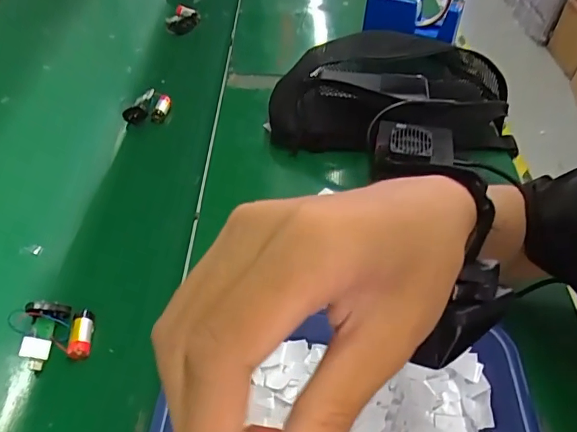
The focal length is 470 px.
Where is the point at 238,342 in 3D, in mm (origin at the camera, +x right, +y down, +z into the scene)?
(-12, 31, 116)

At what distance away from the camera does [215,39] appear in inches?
28.22

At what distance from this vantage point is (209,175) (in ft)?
1.599

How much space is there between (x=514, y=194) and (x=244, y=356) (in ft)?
0.990

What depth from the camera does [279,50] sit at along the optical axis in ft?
2.490

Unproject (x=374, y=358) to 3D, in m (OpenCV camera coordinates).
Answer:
(0.026, 0.044, 0.143)

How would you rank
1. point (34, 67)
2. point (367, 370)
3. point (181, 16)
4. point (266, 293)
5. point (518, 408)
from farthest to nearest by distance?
point (181, 16) > point (34, 67) > point (518, 408) > point (367, 370) > point (266, 293)

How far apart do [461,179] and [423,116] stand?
308 mm

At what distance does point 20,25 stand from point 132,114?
1.157ft

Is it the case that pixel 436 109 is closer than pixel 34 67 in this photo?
Yes

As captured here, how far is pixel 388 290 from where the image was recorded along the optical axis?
0.146 metres

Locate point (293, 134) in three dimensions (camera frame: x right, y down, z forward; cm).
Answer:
(0.5, -9.2, 52.5)

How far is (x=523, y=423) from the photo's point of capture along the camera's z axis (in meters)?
0.306

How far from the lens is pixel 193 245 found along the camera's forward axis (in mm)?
486

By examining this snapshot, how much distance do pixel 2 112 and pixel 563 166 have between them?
2335mm

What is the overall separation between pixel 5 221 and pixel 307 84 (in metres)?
0.340

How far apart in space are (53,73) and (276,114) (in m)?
0.332

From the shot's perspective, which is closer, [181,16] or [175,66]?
[175,66]

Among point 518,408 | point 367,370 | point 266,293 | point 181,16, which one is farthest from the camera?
point 181,16

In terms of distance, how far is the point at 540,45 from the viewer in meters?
2.484

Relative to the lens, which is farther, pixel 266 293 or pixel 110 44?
pixel 110 44

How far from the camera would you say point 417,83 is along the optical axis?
22.70 inches

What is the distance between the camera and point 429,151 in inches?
18.22
